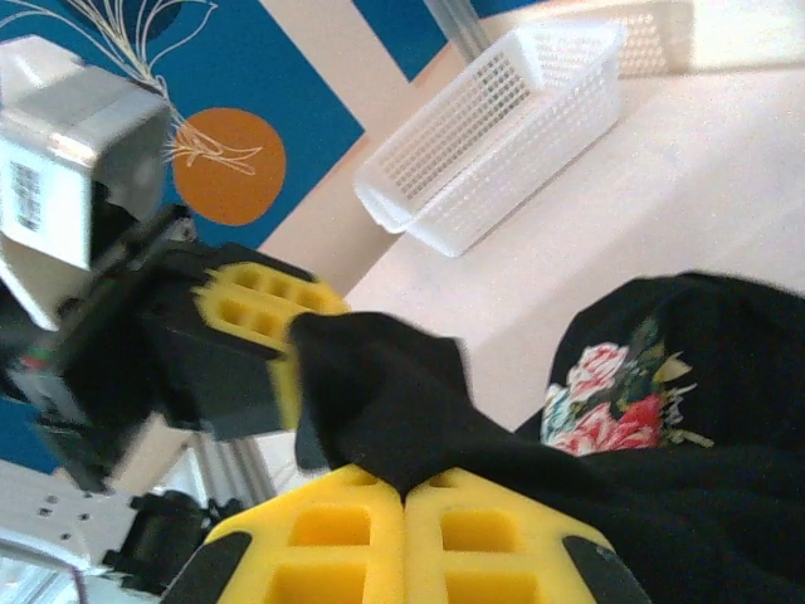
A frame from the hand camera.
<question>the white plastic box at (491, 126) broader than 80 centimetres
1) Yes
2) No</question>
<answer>2</answer>
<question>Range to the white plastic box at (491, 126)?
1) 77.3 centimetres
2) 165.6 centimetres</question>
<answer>1</answer>
